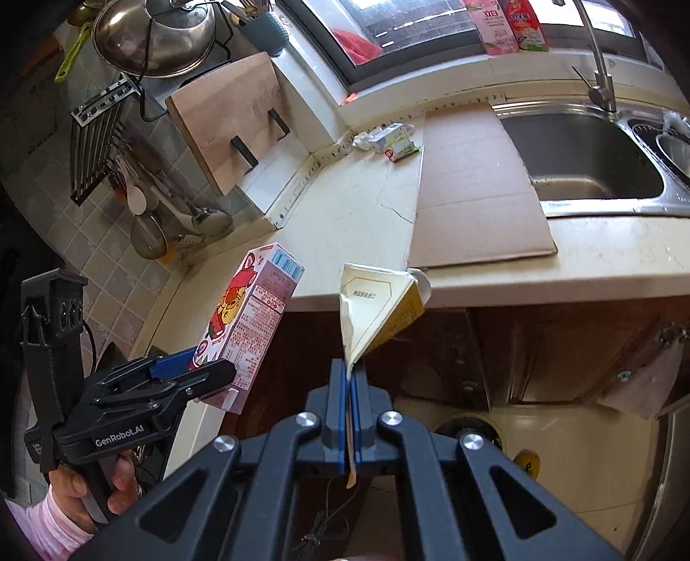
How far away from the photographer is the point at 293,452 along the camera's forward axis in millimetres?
66

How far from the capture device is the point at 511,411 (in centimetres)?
71.4

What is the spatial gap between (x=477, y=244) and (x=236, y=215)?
522 millimetres

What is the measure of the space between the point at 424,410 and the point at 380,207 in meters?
0.770

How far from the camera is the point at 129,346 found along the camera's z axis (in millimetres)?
640

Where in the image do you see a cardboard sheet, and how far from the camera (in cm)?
(475,186), 29.8 cm

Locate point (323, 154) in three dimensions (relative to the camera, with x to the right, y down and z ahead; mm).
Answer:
(-62, -384, 639)

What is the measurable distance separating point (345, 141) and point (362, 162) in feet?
0.494

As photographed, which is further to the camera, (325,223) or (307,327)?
(307,327)

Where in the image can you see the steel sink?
[591,160]

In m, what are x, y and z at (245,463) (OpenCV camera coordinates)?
(-0.030, 0.049, 0.063)

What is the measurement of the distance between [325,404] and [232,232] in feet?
2.036

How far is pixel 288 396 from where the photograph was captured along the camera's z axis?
1.704 feet

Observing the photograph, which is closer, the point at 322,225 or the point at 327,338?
the point at 322,225

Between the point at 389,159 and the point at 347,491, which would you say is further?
the point at 347,491

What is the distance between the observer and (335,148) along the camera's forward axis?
616 millimetres

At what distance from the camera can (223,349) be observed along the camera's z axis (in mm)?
172

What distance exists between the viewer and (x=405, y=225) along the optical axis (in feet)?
1.099

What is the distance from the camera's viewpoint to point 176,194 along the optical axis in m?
0.500

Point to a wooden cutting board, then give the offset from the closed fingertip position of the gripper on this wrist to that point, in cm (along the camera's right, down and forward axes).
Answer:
(233,112), offset (-21.6, -38.7, 25.2)
